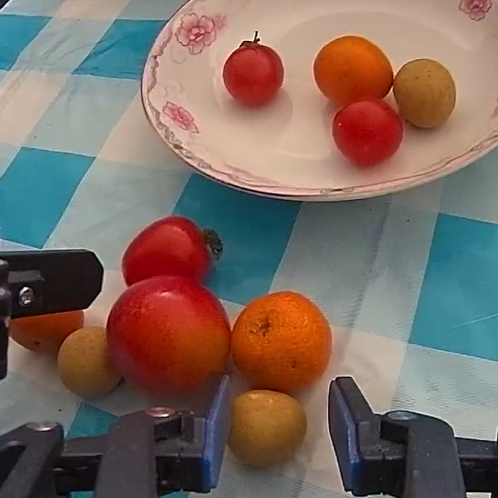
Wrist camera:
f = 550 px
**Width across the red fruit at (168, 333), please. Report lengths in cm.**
about 4.1cm

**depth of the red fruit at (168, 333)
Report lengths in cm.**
about 16.7cm

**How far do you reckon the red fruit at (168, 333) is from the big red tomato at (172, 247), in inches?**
about 1.6in

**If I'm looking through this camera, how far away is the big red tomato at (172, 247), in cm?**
about 19.6cm

